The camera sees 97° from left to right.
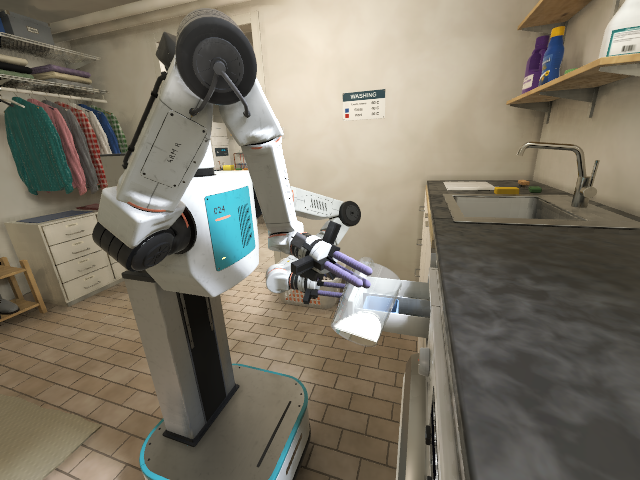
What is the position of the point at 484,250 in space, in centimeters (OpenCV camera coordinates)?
(41.0, 2.6, 70.9)

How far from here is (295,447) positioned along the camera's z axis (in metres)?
1.004

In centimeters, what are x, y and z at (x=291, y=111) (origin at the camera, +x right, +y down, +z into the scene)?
(-21.8, -98.2, 217.4)

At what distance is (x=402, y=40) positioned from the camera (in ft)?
5.940

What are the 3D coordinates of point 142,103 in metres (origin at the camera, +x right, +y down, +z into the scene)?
(-1.610, -1.238, 2.581)

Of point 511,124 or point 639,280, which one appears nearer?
point 639,280

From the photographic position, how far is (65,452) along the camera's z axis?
3.946 feet

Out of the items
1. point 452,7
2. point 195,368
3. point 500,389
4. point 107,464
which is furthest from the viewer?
point 452,7

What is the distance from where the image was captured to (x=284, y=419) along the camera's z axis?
1032 mm

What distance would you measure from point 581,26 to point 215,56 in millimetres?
1870

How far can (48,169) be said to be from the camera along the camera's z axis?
2170mm

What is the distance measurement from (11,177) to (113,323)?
1494 mm

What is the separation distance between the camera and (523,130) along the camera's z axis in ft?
5.762

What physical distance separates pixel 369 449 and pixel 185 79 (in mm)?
1391

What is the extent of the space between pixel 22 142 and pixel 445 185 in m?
3.095

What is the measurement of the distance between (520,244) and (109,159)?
106.3 centimetres

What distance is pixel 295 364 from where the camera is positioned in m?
1.648

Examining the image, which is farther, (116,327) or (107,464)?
(116,327)

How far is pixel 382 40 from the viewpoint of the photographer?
1.845 m

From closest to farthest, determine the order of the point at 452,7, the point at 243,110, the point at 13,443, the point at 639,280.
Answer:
the point at 243,110, the point at 639,280, the point at 13,443, the point at 452,7

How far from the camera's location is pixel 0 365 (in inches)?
68.82

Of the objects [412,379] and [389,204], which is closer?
[412,379]

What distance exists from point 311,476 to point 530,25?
2.403 meters
